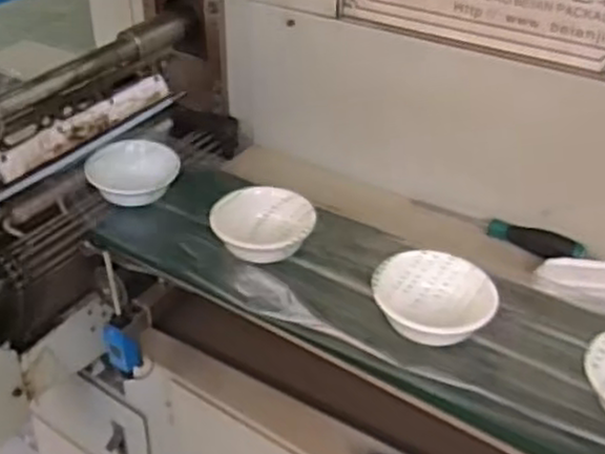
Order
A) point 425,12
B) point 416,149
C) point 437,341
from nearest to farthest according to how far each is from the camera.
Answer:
1. point 437,341
2. point 425,12
3. point 416,149

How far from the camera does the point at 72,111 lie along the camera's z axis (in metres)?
0.939

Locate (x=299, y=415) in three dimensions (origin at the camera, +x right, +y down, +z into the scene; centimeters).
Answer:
(-0.6, 20.5, 87.0)

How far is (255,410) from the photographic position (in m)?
0.902

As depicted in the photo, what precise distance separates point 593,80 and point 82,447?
0.898 metres

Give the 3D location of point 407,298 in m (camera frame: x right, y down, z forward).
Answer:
(0.096, 0.066, 0.748)

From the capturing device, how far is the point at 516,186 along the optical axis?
0.917 metres

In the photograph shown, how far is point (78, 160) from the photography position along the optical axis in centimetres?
93.6

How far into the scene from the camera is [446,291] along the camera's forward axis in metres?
0.756

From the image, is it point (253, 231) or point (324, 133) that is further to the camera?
point (324, 133)

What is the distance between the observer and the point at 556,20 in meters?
0.820

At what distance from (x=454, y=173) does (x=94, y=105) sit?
1.517ft

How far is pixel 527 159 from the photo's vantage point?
0.897 m

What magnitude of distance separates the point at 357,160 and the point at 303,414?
360mm

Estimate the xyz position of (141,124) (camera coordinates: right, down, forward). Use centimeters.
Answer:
(-22.1, -14.0, 102.2)

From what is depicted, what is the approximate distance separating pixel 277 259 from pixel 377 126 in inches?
11.23

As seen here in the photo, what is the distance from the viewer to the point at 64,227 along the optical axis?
88.9cm

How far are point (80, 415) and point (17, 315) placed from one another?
0.322 meters

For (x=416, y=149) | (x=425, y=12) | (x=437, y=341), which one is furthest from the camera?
(x=416, y=149)

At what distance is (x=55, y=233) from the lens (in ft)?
2.904

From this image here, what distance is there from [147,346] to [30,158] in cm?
26.7

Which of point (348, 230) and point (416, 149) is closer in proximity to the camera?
point (348, 230)
